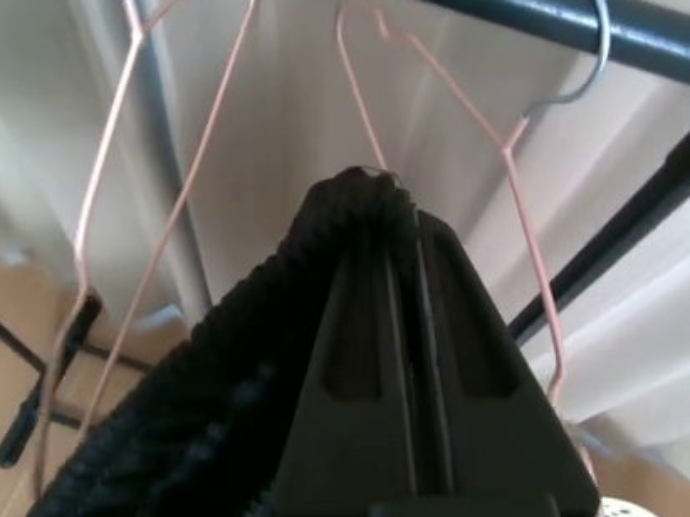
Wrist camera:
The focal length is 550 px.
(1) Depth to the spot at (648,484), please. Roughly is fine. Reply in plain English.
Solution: The camera depth at the spot at (648,484) is 1294 millimeters.
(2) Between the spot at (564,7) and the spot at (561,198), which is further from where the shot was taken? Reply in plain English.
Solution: In this photo, of the spot at (561,198) and the spot at (564,7), the more distant one is the spot at (561,198).
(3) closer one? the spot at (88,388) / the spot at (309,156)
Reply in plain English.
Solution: In this photo, of the spot at (88,388) and the spot at (309,156), the one closer to the camera is the spot at (309,156).
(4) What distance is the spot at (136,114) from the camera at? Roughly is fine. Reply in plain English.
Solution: From the viewpoint of this photo, the spot at (136,114) is 643 millimeters away.
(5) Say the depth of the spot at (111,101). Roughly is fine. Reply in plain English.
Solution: Along the camera's viewing axis, the spot at (111,101) is 641 millimeters out.
